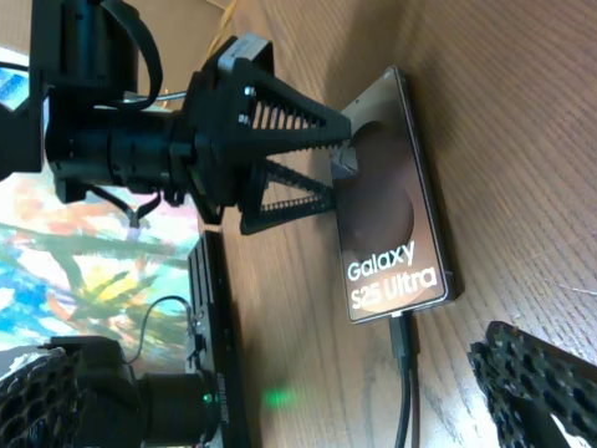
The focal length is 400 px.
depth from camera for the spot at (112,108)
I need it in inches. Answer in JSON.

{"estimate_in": 10.3}

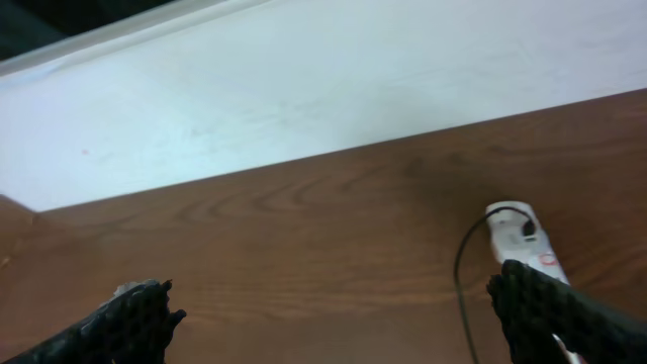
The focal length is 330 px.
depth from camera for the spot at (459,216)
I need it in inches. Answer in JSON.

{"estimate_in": 22.8}

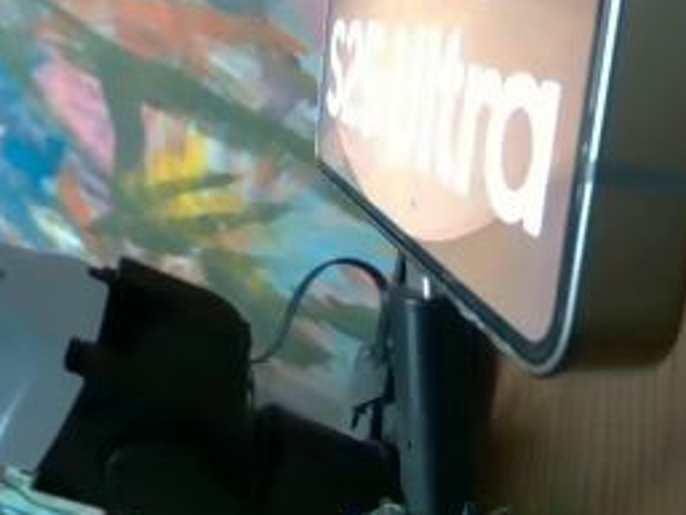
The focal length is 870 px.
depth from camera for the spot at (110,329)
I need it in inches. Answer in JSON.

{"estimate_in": 12.4}

